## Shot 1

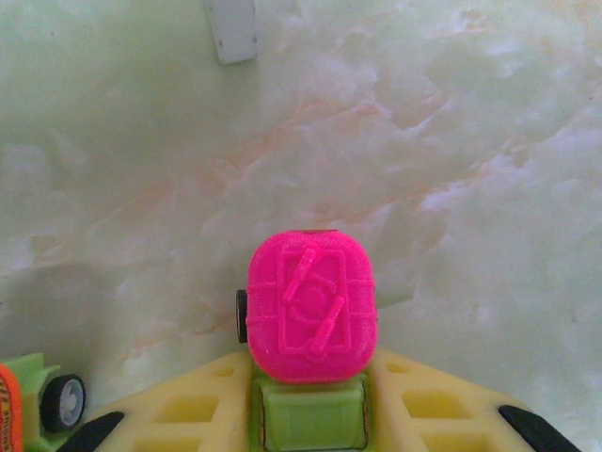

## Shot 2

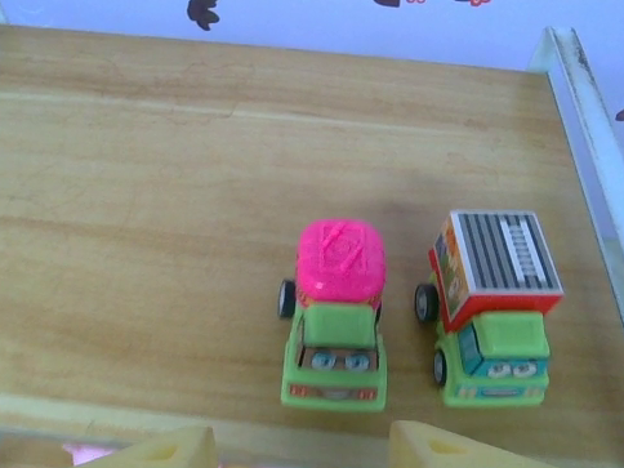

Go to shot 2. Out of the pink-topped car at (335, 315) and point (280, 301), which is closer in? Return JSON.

{"answer": "pink-topped car at (335, 315)"}

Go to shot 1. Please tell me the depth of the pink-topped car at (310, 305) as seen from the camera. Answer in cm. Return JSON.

{"answer_cm": 6.6}

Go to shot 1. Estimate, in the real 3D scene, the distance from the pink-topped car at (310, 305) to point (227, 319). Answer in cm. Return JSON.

{"answer_cm": 4.4}

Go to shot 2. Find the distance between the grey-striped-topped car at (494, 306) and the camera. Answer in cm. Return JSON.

{"answer_cm": 13.8}

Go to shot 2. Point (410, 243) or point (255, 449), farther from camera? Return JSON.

{"answer": "point (410, 243)"}

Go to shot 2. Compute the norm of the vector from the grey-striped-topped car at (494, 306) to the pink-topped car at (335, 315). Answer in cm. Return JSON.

{"answer_cm": 4.3}

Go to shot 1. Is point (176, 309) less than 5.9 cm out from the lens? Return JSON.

{"answer": false}

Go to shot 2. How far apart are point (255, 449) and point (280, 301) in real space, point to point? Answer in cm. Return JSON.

{"answer_cm": 4.5}

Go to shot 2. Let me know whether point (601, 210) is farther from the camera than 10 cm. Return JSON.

{"answer": true}

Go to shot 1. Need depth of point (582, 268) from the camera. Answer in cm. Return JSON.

{"answer_cm": 11.3}

